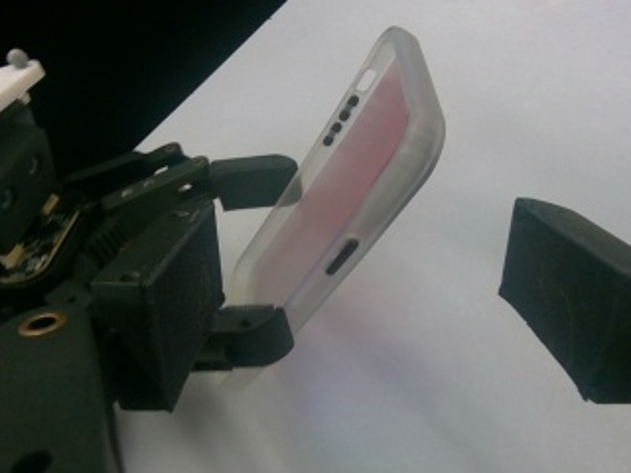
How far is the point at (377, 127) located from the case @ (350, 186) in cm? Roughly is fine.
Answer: 2 cm.
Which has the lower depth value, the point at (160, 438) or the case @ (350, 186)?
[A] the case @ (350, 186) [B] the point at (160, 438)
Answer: A
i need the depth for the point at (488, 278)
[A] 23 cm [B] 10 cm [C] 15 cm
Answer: A
